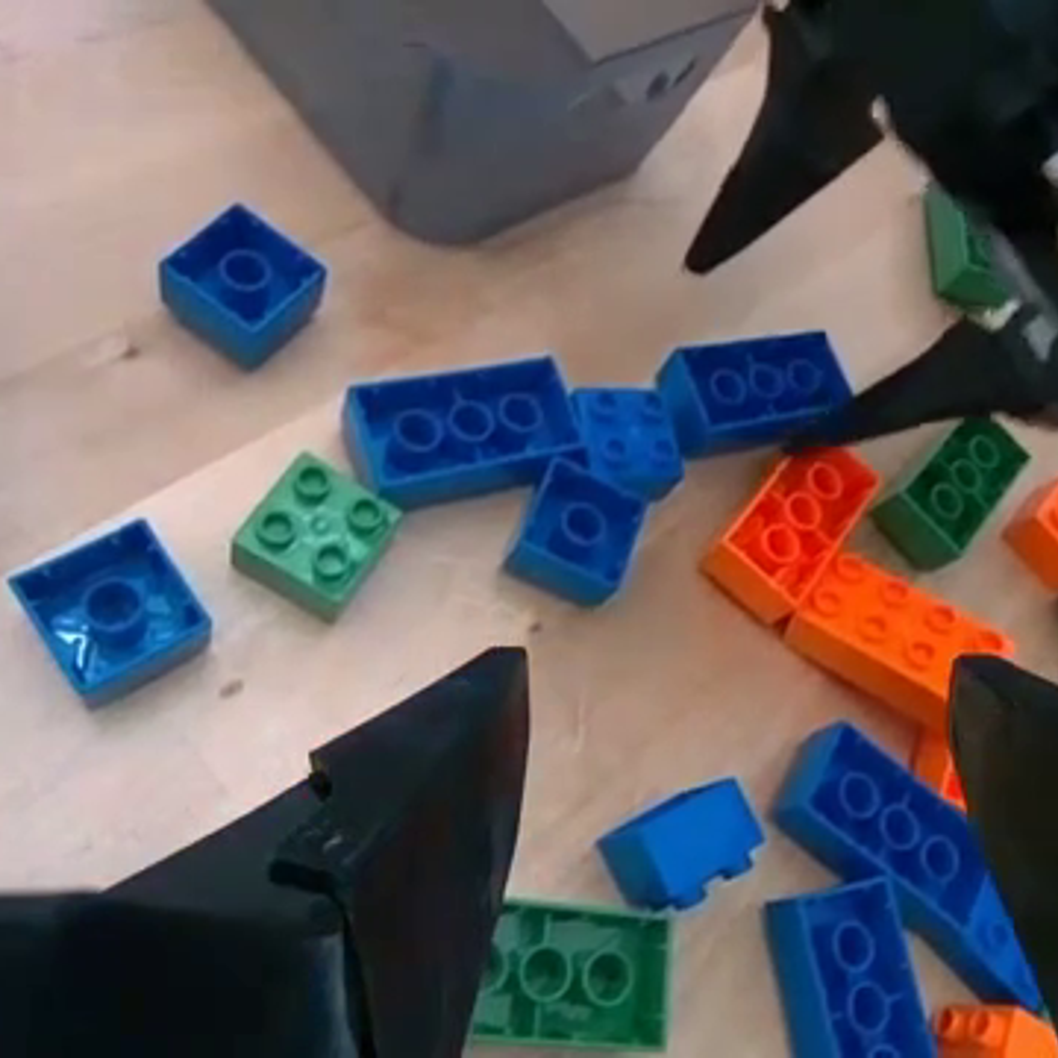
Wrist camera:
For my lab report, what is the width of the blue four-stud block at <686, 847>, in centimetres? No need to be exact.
2 cm

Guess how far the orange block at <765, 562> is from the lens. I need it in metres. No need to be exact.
0.30 m

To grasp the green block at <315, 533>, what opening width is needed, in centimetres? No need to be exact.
3 cm

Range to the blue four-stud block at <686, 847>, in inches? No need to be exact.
10 in

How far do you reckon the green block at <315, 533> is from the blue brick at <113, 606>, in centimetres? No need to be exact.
5 cm

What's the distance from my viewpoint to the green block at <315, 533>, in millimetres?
252 mm

